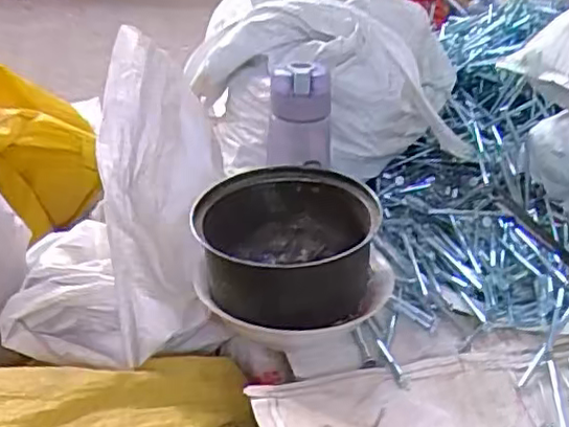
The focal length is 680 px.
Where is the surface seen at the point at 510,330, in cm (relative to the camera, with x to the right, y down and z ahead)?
(23.8, 12.3, 69.7)

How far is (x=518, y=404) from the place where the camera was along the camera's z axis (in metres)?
0.60

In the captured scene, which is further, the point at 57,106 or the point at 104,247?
the point at 57,106

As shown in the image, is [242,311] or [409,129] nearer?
[242,311]

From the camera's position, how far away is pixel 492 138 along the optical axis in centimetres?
105.6

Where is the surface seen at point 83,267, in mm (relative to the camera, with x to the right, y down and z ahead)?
(-207, 56, 711)

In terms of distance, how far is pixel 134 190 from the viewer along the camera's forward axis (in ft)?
2.35

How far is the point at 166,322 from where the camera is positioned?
0.69 m

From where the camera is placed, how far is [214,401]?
651 millimetres

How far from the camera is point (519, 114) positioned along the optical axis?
112.2 cm

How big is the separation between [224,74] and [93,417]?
52.6 cm

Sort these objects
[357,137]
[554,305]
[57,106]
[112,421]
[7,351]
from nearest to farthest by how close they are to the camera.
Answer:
[112,421] → [7,351] → [554,305] → [357,137] → [57,106]

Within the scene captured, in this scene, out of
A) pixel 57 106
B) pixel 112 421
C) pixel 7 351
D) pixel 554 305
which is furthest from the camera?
pixel 57 106

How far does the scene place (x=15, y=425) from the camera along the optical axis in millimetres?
535

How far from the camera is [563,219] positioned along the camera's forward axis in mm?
924

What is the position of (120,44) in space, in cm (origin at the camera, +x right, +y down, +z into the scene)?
(-17.3, -17.9, 73.2)

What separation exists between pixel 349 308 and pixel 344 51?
388mm

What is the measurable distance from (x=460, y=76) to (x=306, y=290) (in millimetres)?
757

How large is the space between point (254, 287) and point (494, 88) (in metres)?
0.85

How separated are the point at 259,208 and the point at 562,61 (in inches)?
19.64

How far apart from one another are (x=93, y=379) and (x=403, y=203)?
0.49 metres

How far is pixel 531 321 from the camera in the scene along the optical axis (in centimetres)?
70.3

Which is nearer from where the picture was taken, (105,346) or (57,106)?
(105,346)
